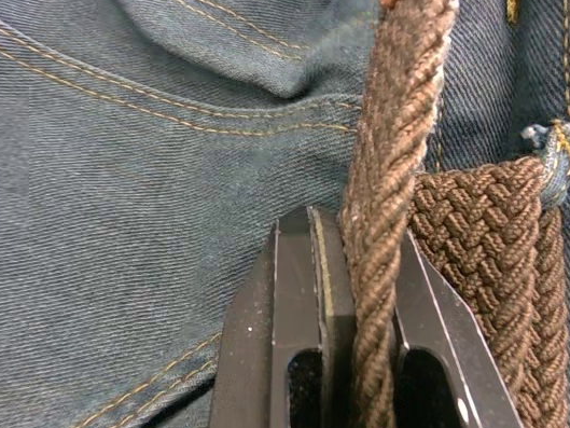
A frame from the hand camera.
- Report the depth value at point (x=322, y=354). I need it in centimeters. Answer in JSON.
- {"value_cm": 5.6}
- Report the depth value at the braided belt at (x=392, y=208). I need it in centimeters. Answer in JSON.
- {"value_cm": 6.1}
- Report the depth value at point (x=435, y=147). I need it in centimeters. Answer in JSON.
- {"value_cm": 9.6}
